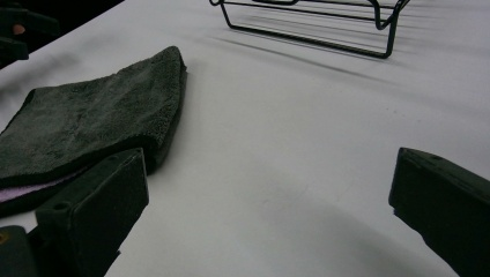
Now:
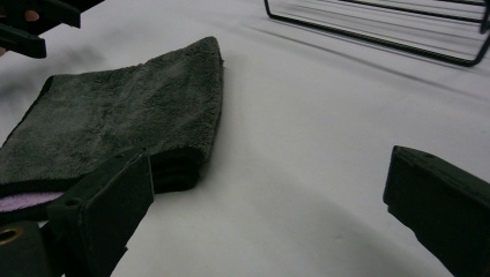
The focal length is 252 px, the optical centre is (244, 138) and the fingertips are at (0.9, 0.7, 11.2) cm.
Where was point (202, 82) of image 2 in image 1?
[163, 85]
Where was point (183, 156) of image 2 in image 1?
[137, 142]
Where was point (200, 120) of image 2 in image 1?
[156, 114]
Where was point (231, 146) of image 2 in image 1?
[187, 136]
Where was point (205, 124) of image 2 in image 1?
[160, 117]
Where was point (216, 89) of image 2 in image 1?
[175, 90]
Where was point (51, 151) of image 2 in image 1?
[29, 152]
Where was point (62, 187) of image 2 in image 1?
[39, 180]
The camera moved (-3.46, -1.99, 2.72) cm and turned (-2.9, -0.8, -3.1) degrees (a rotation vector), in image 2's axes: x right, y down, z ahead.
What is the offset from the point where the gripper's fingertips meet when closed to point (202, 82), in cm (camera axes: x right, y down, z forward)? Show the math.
In image 1: (163, 85)
Lens distortion: small
With the camera's turn undone = (163, 85) rotated by (2.9, 0.8, 3.1) degrees = (169, 68)
Disparity in x = 169 - 202 = -33 px
Pixels from centre = 169 - 244 = -75 px
Depth = (focal length * move right - pixels from centre * move ahead) / disparity = (252 * (-3.46) - (-75) * 2.72) / (-33) = (-871.92 - (-204)) / (-33) = -667.92 / (-33) = 20.2 cm
Right of the camera = (x - centre x) * depth / focal length = (202 - 244) * 20.2 / 252 = -3.4 cm
Down from the camera = (y - centre y) * depth / focal length = (82 - 138) * 20.2 / 252 = -4.5 cm
Offset = (right, down, depth) - fingertips = (-3.4, -4.5, 20.2) - (0.9, 0.7, 11.2) = (-4.3, -5.2, 9.0) cm
Between the fingers? no
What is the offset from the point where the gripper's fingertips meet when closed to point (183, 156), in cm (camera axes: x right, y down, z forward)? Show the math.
In image 1: (137, 142)
Lens distortion: small
With the camera's turn undone = (137, 142) rotated by (2.9, 0.8, 3.1) degrees = (141, 124)
Disparity in x = 141 - 183 = -42 px
Pixels from centre = 141 - 244 = -103 px
Depth = (focal length * move right - pixels from centre * move ahead) / disparity = (252 * (-3.46) - (-103) * 2.72) / (-42) = (-871.92 - (-280.16)) / (-42) = -591.76 / (-42) = 14.1 cm
Right of the camera = (x - centre x) * depth / focal length = (183 - 244) * 14.1 / 252 = -3.4 cm
Down from the camera = (y - centre y) * depth / focal length = (156 - 138) * 14.1 / 252 = 1.0 cm
Offset = (right, down, depth) - fingertips = (-3.4, 1.0, 14.1) - (0.9, 0.7, 11.2) = (-4.3, 0.3, 2.9) cm
Between the fingers? no
